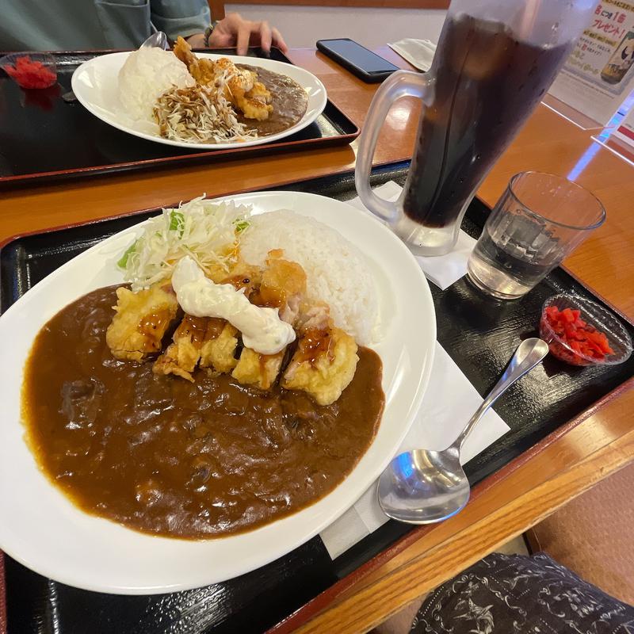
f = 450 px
Q1. wondering how long the white oval plate seen at (111, 110) is
A. 1.258 m
B. 0.588 m
C. 0.129 m
D. 0.275 m
A1. D.

Q2. depth of the shredded cabbage seen at (185, 238)
A. 0.170 m
B. 0.042 m
C. 0.084 m
D. 0.342 m
A2. D.

Q3. What's the distance from my viewpoint to the white oval plate seen at (111, 110)?
A. 0.226 m
B. 0.473 m
A3. B.

Q4. What gripper opening do I need for the metal spoon seen at (443, 468)?
A. 0.040 m
B. 0.019 m
A4. A.

Q5. how far away is the metal spoon seen at (443, 468) from the camera in this shot
A. 0.028 m
B. 0.128 m
C. 0.272 m
D. 0.060 m
A5. C.

